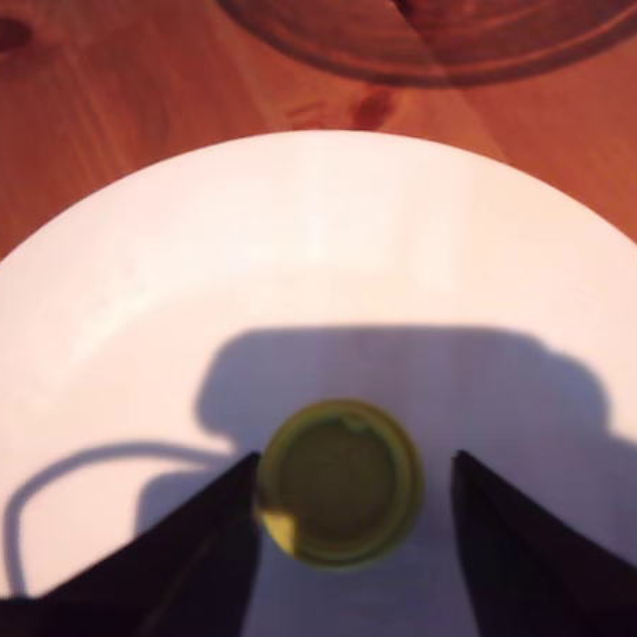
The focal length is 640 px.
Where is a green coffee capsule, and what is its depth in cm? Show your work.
Location: (339, 485)
Edges: (331, 567), (348, 400)
Size in the image = sqrt((348 - 331)**2 + (567 - 400)**2) = 168 px
Physical size ~ 2.9 cm
Distance = focal length * physical size / size in the image = 640 * 2.9 / 168 = 11.0 cm
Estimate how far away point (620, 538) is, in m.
0.134
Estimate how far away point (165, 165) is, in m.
0.165
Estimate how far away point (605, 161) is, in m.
0.173
